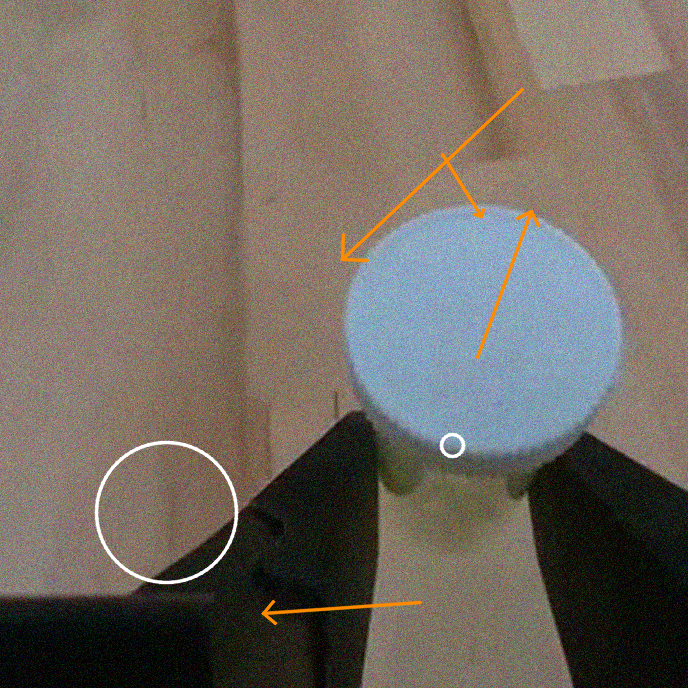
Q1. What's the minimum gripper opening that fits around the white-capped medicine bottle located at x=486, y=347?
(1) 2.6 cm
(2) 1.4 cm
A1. (1)

